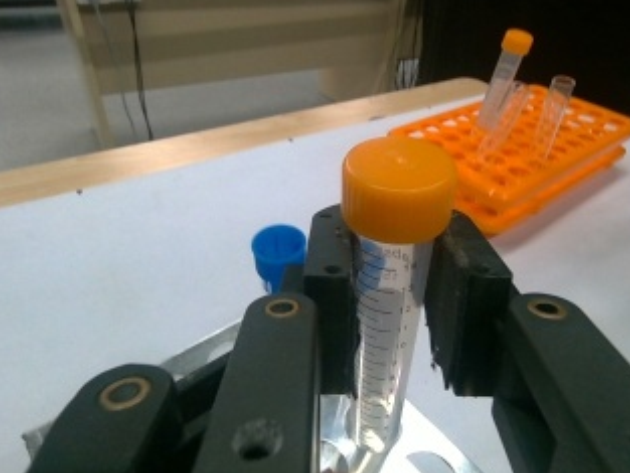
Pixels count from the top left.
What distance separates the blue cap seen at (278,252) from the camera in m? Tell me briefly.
Its depth is about 0.115m.

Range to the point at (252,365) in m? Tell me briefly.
I'd estimate 0.061m.

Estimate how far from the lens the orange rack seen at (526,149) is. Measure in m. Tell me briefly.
Estimated at 0.356m.

